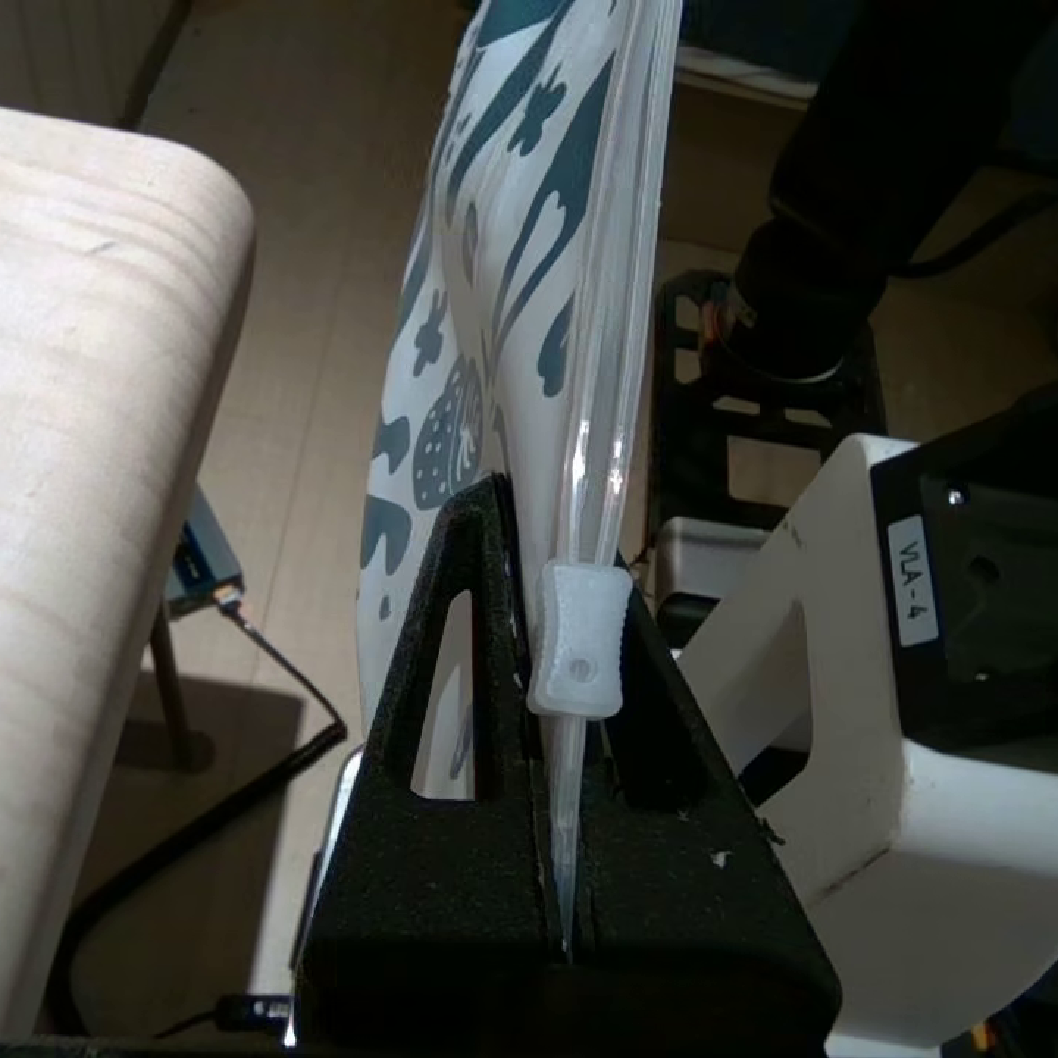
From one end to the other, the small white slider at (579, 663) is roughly 1.5 cm.
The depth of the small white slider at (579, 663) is 9.1 cm.
